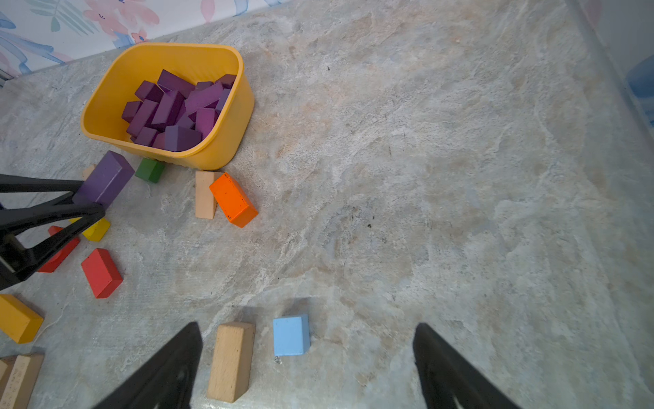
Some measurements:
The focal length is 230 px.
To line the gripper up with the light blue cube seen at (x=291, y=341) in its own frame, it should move 2 cm to the left and 14 cm down.
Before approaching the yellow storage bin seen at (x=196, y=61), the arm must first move 19 cm to the left and 11 cm up.
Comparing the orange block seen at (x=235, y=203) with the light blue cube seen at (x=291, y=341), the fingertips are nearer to the light blue cube.
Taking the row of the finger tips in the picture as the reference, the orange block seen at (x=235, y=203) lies above it.
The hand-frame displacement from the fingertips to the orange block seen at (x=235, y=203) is 10 cm to the left, 4 cm down and 20 cm forward.
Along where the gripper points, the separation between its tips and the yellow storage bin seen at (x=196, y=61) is 36 cm.
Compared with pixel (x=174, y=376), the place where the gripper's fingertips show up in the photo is higher.
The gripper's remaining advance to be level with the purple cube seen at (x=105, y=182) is 17 cm.
